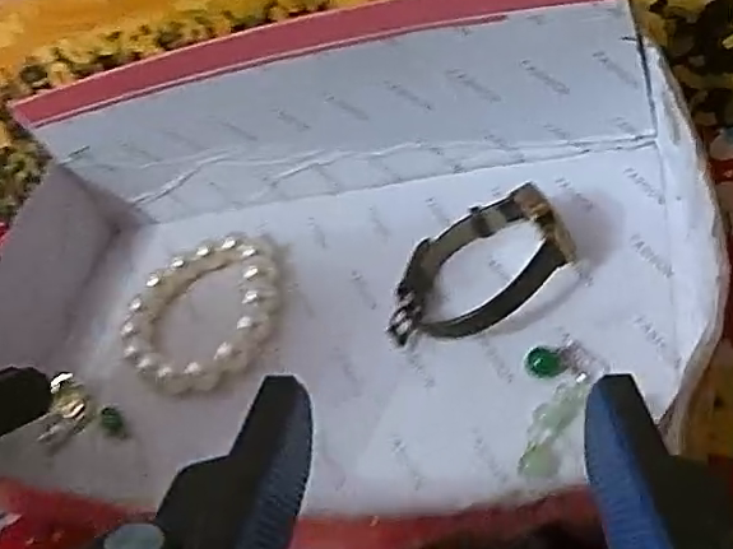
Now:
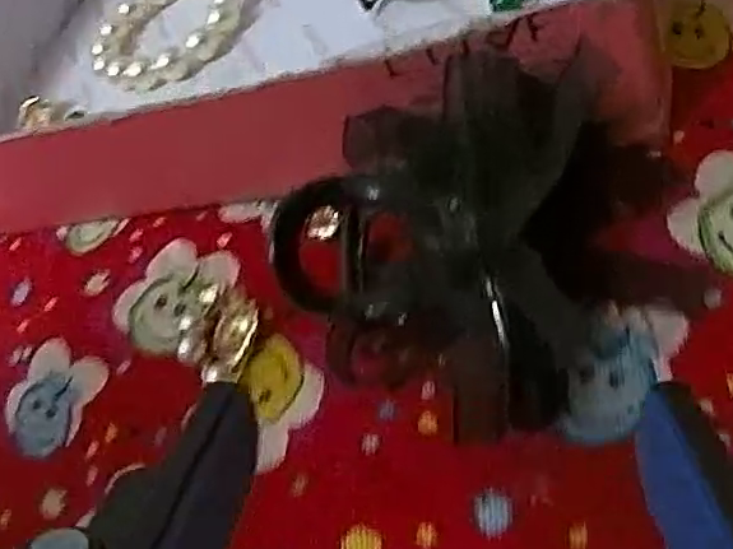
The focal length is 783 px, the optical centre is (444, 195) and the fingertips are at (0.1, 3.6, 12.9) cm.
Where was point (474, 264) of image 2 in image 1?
out of view
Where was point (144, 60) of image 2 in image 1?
[175, 360]
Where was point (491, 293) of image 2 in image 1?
out of view
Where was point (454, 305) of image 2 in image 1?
out of view
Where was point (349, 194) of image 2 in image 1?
out of view
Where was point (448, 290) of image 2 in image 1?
out of view
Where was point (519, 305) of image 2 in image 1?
out of view
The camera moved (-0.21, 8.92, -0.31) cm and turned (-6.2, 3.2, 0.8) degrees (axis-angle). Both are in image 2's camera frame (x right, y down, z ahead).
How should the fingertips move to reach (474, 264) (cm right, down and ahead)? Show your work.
In image 1: out of view, so can't triangulate
Depth ≈ 15.8 cm
Right of the camera = (x − centre x) × depth / focal length = (474 − 444) × 15.8 / 783 = 0.6 cm
Down from the camera = (y − centre y) × depth / focal length = (264 − 195) × 15.8 / 783 = 1.4 cm
From the fingertips = (right, down, depth) − fingertips = (0.6, 1.4, 15.8) − (0.1, 3.6, 12.9) = (0.5, -2.2, 2.9) cm
Between the fingers? no
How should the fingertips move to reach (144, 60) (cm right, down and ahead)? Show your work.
In image 1: (175, 360)
Lens distortion: too large to triangulate
Depth ≈ 28.9 cm
Right of the camera ≈ -11.8 cm
Down from the camera ≈ -5.3 cm
From the fingertips = (right, down, depth) − fingertips = (-11.8, -5.3, 28.9) − (0.1, 3.6, 12.9) = (-11.9, -8.9, 16.0) cm
Between the fingers? no
